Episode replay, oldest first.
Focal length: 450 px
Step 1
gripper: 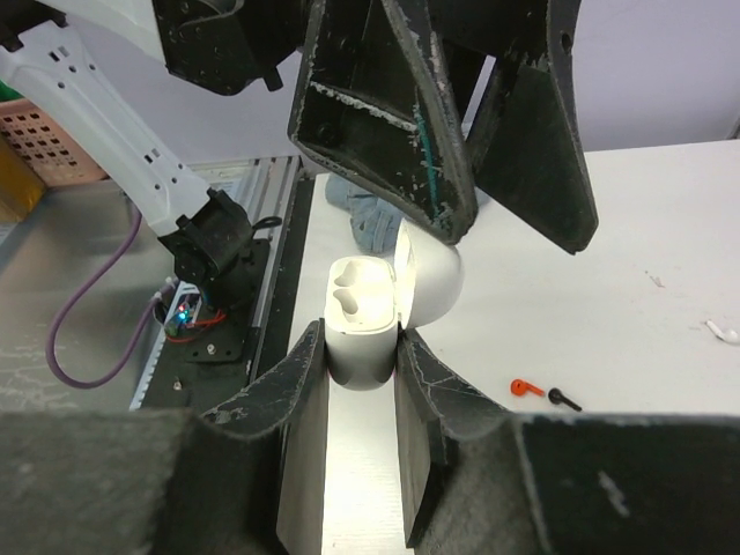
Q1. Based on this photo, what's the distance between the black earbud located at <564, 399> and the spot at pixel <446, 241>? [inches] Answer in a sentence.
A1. They're about 14.6 in apart.

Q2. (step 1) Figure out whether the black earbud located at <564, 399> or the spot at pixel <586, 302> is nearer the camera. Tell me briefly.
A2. Looks like the black earbud located at <564, 399>.

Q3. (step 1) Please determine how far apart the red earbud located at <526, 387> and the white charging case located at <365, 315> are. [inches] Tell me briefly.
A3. Looks like 14.6 in.

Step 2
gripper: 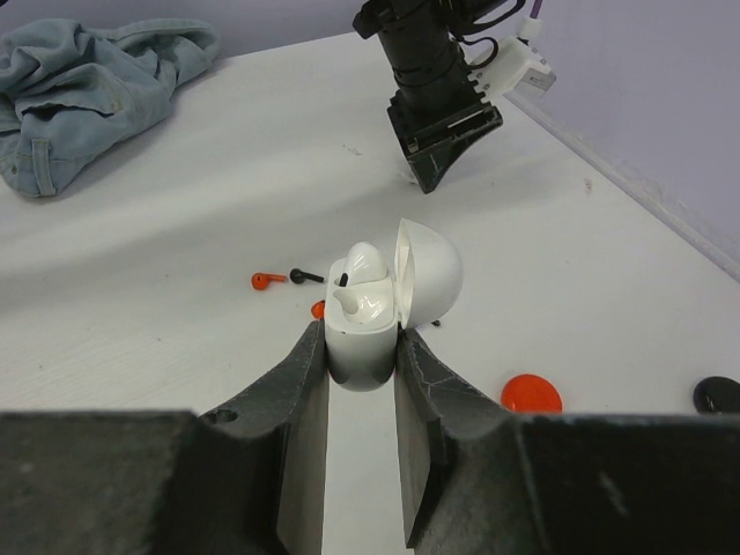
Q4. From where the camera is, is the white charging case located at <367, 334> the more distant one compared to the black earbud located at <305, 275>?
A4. Nope.

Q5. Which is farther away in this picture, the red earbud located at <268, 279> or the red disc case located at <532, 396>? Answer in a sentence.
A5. I'd go with the red earbud.

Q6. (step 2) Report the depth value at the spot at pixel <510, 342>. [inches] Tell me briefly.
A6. Somewhere near 16.4 in.

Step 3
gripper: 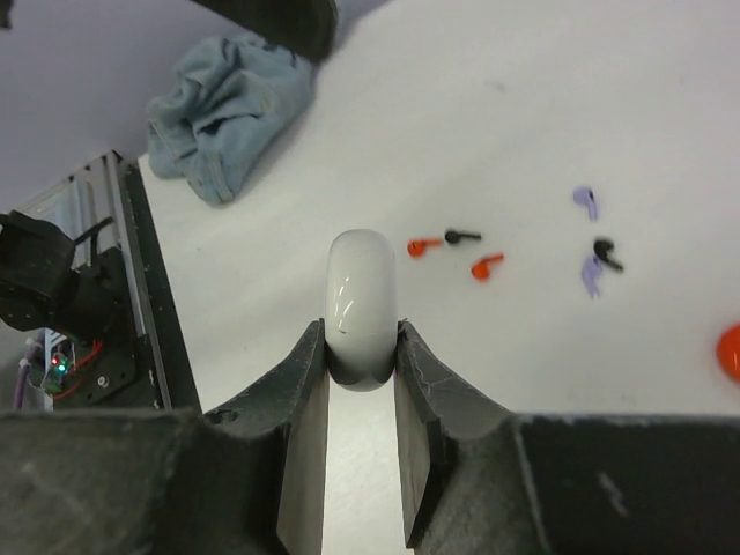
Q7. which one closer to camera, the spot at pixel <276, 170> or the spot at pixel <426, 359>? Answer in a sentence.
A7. The spot at pixel <426, 359> is closest.

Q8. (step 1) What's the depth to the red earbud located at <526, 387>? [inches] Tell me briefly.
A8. 17.7 in, roughly.

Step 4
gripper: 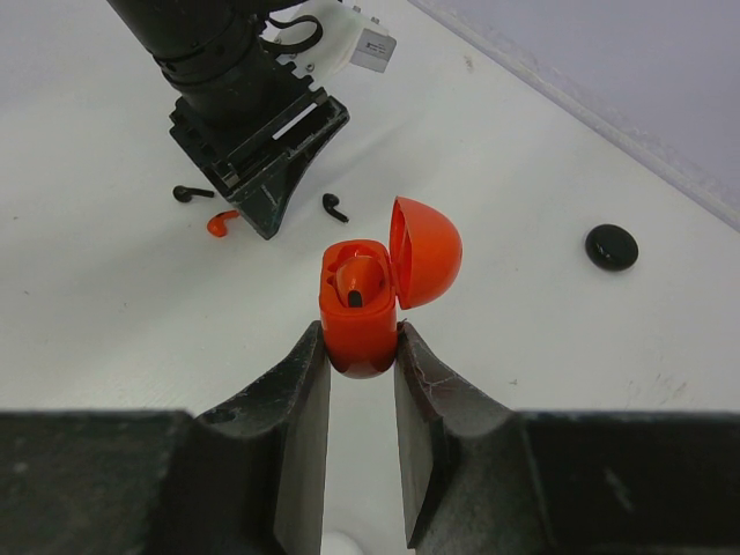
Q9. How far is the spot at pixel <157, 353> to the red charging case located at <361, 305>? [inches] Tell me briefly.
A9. Somewhere around 9.9 in.

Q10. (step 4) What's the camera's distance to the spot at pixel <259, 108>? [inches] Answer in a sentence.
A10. I'd estimate 10.8 in.

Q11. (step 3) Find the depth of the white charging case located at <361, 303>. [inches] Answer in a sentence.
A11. It's roughly 4.9 in from the lens.

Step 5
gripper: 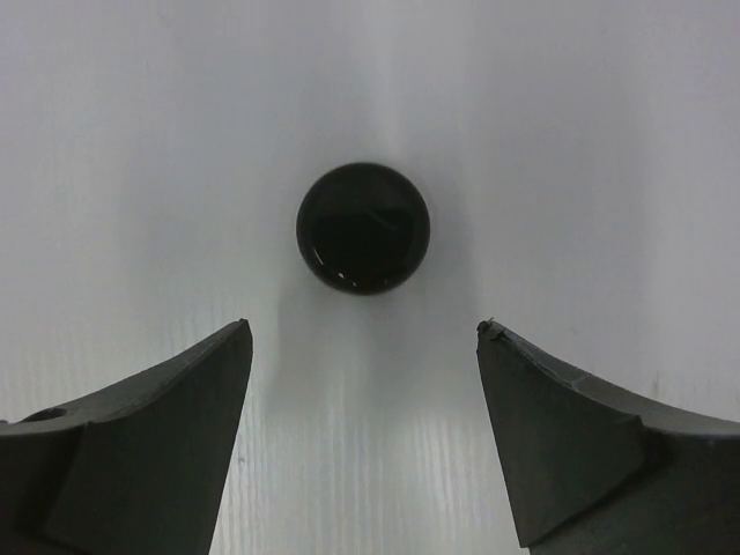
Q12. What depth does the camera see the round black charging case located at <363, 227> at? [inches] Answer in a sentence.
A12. I'd say 6.5 in.

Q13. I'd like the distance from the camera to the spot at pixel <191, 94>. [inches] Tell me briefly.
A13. Close to 7.0 in.

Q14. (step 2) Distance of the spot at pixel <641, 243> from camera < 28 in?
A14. Yep.

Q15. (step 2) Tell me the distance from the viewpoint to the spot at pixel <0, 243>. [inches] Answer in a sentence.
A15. It's about 17.0 in away.

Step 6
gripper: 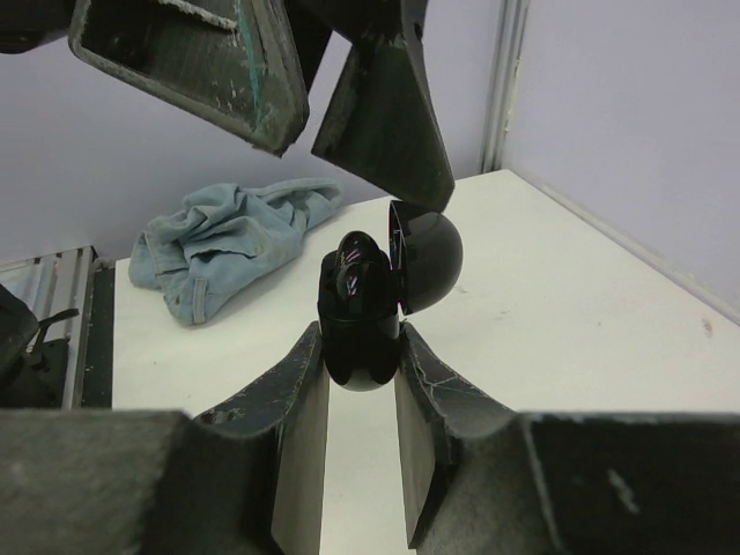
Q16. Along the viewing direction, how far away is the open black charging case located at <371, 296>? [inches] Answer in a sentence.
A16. I'd estimate 4.4 in.

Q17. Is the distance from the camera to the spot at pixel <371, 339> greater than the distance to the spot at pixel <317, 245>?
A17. Nope.

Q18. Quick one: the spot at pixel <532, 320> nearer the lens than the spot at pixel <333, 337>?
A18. Nope.

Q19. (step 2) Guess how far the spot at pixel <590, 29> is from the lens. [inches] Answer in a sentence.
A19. That's 20.8 in.

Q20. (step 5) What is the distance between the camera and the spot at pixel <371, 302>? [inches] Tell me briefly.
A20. Around 7.1 in.

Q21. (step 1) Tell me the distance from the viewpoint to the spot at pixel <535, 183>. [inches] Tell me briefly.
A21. About 6.5 in.

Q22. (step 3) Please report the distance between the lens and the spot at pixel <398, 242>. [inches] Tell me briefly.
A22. Roughly 17.2 in from the viewpoint.

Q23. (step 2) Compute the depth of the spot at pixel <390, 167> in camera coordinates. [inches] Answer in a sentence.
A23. The spot at pixel <390, 167> sits about 21.5 in away.

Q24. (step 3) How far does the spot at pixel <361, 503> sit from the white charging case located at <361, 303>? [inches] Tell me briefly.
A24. Somewhere around 10.3 in.

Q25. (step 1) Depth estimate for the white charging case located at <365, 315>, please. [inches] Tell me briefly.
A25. Approximately 5.1 in.

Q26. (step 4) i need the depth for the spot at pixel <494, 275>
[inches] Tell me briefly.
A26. Somewhere near 15.8 in.

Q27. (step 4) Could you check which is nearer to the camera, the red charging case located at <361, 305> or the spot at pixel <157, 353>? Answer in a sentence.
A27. That would be the red charging case located at <361, 305>.

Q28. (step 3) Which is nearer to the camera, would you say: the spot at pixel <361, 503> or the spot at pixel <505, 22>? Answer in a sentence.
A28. I'd say the spot at pixel <361, 503>.

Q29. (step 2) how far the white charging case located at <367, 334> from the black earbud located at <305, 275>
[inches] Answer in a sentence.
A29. I get 12.6 in.

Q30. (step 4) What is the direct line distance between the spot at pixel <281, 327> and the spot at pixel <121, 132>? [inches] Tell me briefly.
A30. Roughly 9.4 in.

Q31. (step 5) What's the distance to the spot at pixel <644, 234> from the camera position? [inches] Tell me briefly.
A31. Estimated at 7.2 in.

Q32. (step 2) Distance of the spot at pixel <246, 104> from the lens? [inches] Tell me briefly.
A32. Maybe 23.4 in.

